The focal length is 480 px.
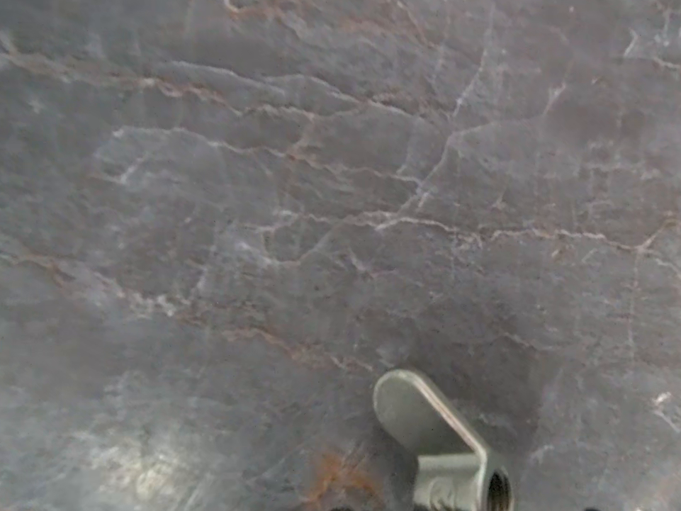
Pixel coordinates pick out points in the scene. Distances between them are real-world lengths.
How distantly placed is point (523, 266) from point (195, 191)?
0.240ft

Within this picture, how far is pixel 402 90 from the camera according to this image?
0.107 meters

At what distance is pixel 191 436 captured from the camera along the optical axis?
11.2 cm

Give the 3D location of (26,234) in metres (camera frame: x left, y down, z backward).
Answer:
(0.060, -0.004, -0.114)

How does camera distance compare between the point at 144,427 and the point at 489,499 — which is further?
the point at 144,427

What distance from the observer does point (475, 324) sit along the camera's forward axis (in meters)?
0.106

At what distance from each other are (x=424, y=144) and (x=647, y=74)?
0.057m

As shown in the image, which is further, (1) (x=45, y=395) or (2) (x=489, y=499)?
(1) (x=45, y=395)

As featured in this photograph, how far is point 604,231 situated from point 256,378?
0.086 meters

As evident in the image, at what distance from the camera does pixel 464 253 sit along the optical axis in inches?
4.18

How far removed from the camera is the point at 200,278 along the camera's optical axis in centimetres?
11.1

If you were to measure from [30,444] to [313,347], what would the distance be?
5.8cm

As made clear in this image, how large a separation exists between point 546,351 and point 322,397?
0.173 ft

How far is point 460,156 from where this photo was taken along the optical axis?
0.106m

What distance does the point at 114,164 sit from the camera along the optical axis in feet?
0.369

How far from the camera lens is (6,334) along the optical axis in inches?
4.51

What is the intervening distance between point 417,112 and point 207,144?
1.77 inches

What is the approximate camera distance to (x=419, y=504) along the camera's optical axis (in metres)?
0.098

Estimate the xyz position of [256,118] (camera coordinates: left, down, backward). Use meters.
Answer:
(0.016, -0.027, -0.110)

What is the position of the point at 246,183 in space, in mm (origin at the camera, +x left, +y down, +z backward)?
(18, -14, -110)
